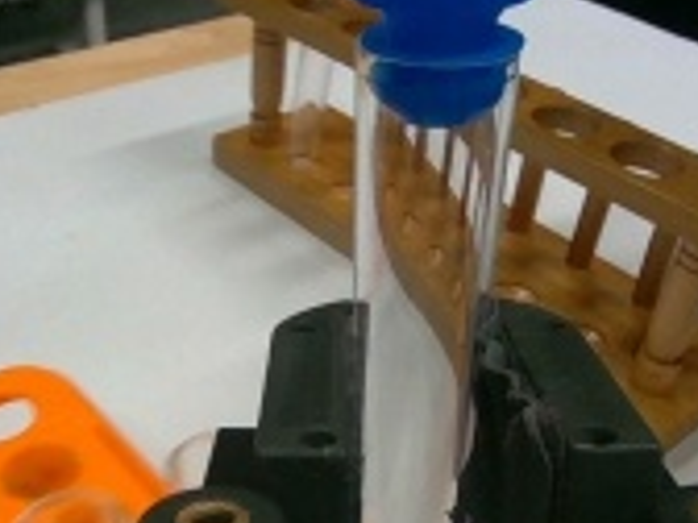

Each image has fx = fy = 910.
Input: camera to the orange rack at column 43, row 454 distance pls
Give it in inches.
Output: 8.2
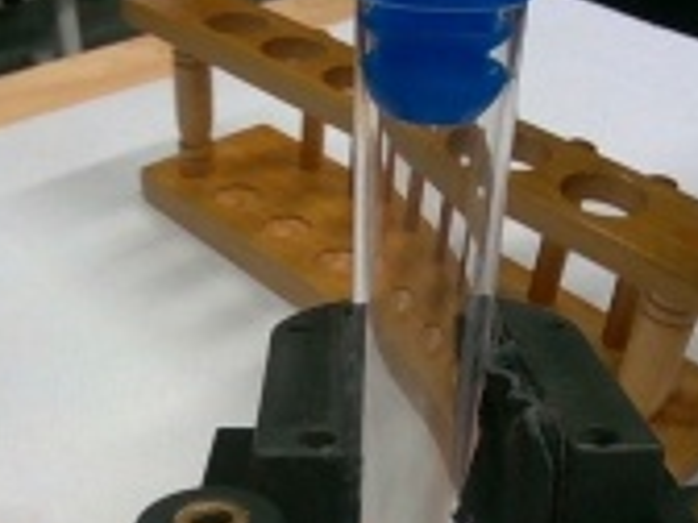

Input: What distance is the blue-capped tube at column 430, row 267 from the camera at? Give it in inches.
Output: 2.9
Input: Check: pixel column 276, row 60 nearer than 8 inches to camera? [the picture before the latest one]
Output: no
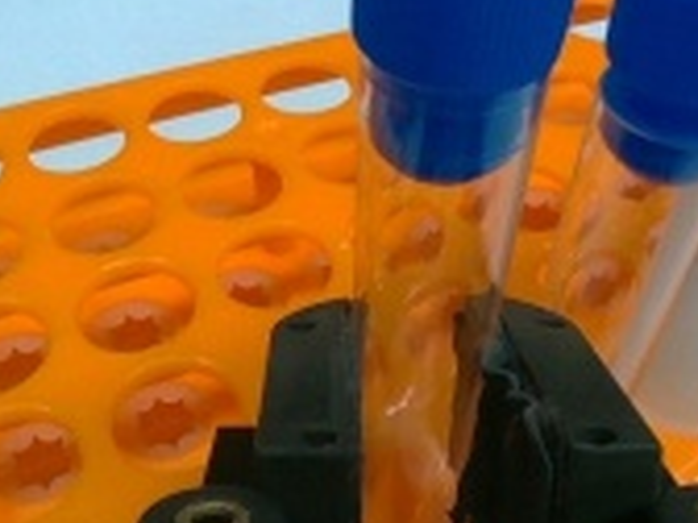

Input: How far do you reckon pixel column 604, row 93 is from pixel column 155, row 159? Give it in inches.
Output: 4.3
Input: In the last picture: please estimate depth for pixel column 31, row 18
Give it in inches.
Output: 11.5
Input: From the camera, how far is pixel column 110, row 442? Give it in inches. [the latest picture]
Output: 4.7
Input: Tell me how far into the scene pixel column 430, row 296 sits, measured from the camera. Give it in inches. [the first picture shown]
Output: 3.0
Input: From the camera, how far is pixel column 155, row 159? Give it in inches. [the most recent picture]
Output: 6.4
